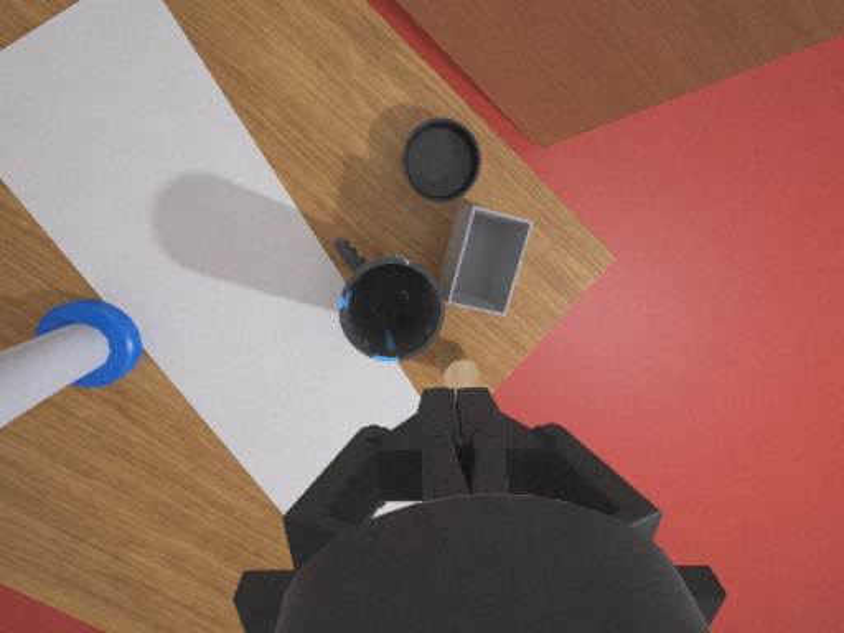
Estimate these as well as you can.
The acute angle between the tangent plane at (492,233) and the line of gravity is 90 degrees.
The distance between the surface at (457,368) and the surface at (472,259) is 4.8 inches.
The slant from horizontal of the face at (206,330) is 0 degrees.
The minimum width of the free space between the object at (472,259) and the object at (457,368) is 2.1 inches.
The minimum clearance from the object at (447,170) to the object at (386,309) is 2.5 inches.
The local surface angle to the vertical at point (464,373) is 90 degrees.
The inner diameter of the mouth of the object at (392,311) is 3.3 inches.
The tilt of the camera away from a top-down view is 15 degrees.
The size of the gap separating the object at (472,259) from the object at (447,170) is 0.4 inches.
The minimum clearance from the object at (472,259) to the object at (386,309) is 0.4 inches.
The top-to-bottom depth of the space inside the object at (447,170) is 0.6 inches.
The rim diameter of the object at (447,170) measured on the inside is 2.9 inches.
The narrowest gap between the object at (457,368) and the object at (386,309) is 1.7 inches.
